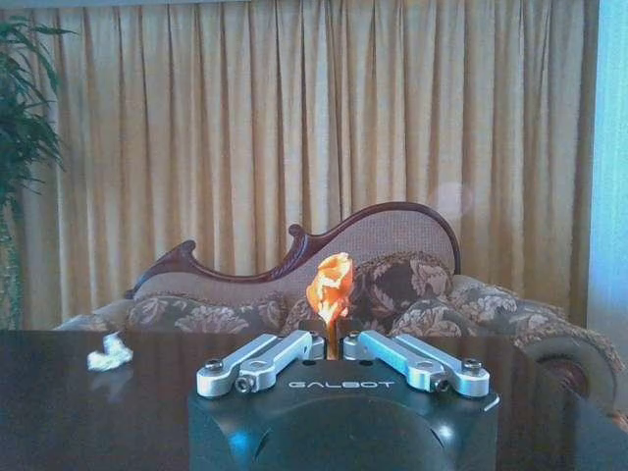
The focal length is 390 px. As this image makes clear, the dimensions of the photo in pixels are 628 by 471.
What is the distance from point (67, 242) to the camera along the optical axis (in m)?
2.508

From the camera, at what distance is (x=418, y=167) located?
7.895 feet

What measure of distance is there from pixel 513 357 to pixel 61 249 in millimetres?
2709

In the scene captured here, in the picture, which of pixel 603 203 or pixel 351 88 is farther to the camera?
pixel 351 88

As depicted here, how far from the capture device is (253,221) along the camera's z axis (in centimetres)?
246.0

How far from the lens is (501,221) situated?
2.402m

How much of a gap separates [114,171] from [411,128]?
1928mm

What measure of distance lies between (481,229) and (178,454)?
236.6 centimetres

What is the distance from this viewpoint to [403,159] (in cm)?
238.6

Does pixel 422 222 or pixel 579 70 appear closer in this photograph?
pixel 422 222

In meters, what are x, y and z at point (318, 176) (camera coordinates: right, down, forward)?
(0.053, -0.385, 2.379)

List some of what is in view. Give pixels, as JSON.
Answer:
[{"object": "orange scrap", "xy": [329, 286]}]

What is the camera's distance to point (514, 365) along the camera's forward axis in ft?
1.962

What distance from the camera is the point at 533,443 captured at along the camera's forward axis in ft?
1.344

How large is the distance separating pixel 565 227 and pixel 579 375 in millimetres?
1654

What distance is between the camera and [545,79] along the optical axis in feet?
7.663

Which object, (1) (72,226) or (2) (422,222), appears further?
(1) (72,226)

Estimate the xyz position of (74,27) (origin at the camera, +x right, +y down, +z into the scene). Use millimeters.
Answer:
(-1499, -1340, 2418)
